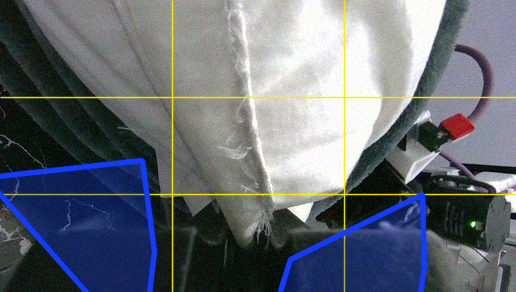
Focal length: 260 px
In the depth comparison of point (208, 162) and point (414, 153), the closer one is point (208, 162).
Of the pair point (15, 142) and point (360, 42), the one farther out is point (15, 142).
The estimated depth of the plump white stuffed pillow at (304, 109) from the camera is 9 centimetres.
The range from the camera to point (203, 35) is 8 centimetres.
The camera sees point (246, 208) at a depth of 8 centimetres.
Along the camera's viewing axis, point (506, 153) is 61 centimetres out.
